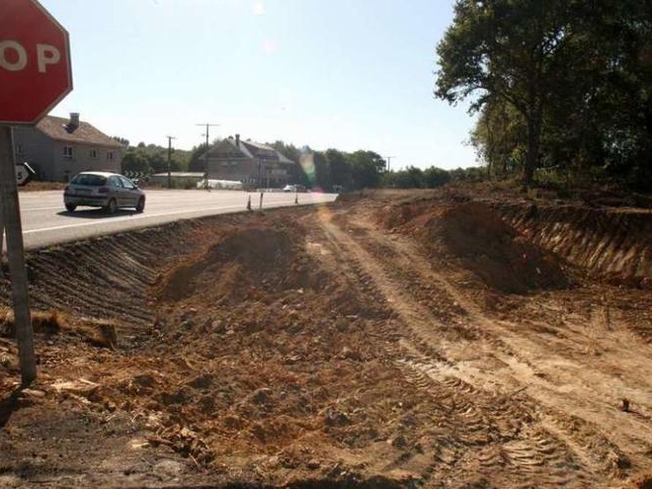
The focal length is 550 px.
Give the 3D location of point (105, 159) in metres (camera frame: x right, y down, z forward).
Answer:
(-23.27, -8.95, 58.11)

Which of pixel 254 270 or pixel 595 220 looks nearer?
pixel 254 270

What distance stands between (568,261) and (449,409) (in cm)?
1076

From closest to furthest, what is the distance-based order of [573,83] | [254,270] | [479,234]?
[254,270] → [479,234] → [573,83]

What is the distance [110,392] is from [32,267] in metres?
5.42

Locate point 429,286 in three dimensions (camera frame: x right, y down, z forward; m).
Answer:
(2.12, 0.87, 11.18)

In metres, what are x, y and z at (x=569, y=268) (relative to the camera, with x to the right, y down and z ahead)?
(6.44, 0.63, 14.29)

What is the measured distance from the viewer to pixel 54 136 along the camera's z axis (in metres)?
50.6

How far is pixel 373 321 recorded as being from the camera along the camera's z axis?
368 inches

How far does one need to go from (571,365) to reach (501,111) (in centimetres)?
2757

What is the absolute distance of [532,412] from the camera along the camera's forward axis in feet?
18.0

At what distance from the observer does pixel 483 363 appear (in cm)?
727

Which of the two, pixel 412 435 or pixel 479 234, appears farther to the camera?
pixel 479 234

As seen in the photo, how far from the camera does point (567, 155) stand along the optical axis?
2647 centimetres

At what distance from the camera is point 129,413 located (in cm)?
414

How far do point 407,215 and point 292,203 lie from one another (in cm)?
1620

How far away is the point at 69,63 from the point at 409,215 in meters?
15.4

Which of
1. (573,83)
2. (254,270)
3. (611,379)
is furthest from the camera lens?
(573,83)

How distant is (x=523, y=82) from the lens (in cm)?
2493

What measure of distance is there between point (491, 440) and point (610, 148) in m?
21.5

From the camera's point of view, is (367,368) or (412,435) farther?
(367,368)

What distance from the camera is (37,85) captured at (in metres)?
4.02

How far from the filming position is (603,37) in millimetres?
21316
